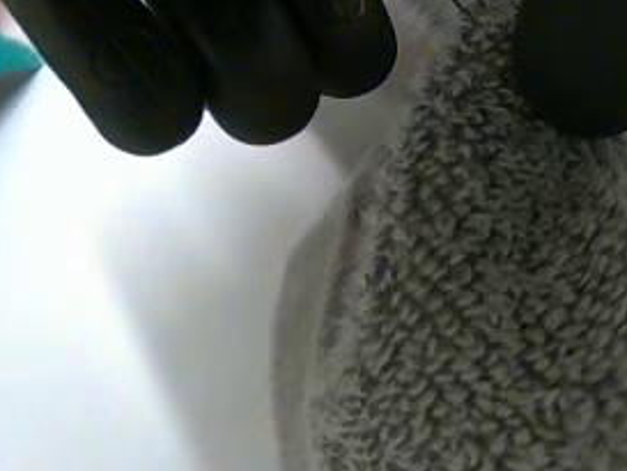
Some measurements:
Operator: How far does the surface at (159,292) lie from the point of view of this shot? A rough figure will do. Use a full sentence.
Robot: The camera sees the surface at (159,292) at a depth of 23 centimetres.
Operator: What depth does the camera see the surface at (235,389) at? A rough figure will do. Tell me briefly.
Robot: The surface at (235,389) sits 21 centimetres from the camera.
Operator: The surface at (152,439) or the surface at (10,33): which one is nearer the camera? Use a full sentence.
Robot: Weighing the surface at (152,439) against the surface at (10,33) for camera distance, the nearer is the surface at (152,439).
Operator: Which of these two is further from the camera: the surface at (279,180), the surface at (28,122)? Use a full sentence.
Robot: Of the surface at (279,180) and the surface at (28,122), the one farther from the camera is the surface at (28,122).
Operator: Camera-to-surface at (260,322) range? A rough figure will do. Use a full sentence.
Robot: The distance from the camera to the surface at (260,322) is 22 centimetres.
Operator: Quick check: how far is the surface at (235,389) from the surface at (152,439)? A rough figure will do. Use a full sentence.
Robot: As the crow flies, the surface at (235,389) to the surface at (152,439) is 2 centimetres.
